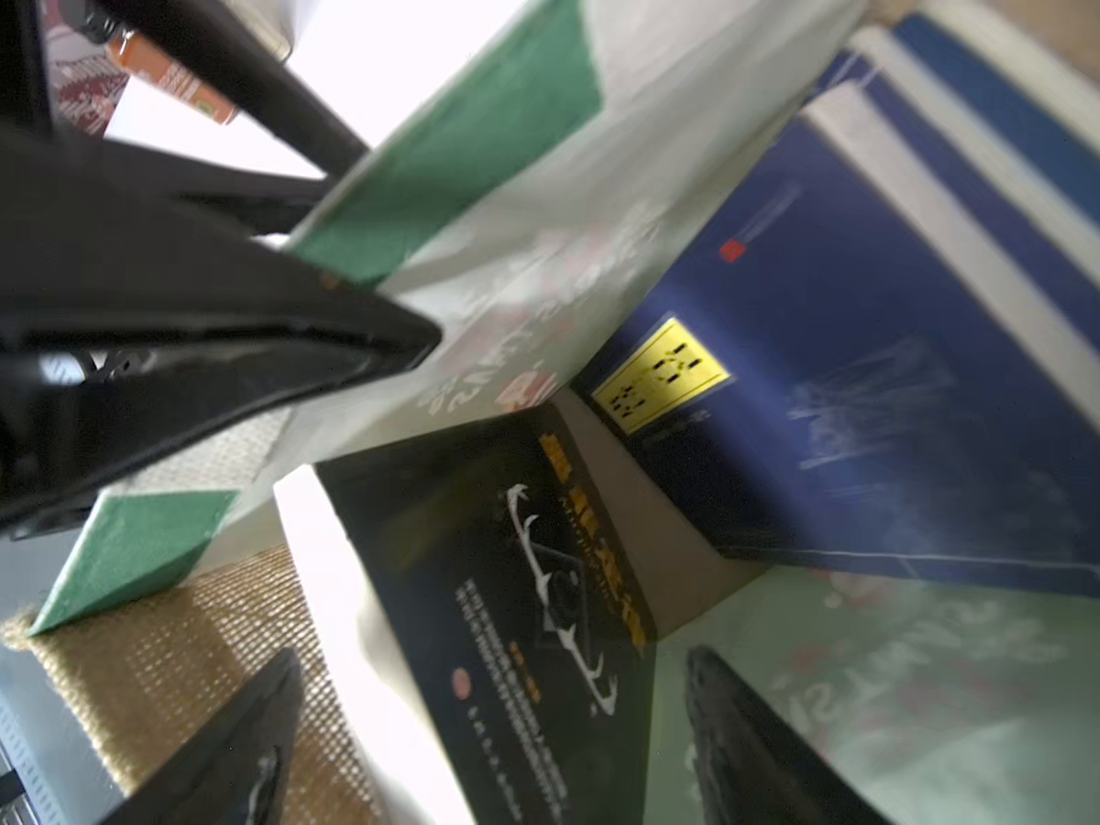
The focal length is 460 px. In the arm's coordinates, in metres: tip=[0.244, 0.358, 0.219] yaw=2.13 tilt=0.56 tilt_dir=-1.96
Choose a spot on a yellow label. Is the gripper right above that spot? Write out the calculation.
Yellow label: pixel (671, 370)
Where the gripper would land: (610, 492)
Gap right in the picture ≈ 0.033 m
Gap up in the picture ≈ 0.064 m
Picture right, in the arm's axes = (cos(yaw), sin(yaw)) = (cos(2.13), sin(2.13)) = (-0.531, 0.848)
Picture up, in the arm's axes = (-sin(yaw), cos(yaw)) = (-0.848, -0.531)
Move = gap right × picture right + gap up × picture up = 0.033 × (-0.531, 0.848) + 0.064 × (-0.848, -0.531) = (-0.072, -0.006) m
Goal = tip + move = (0.244, 0.358) + (-0.072, -0.006) = (0.172, 0.352) m
Distance to move = √((-0.072)² + (-0.006)²) = 0.072 m
Lined up (within 0.02 m)? 0.072 ≥ 0.02, so no
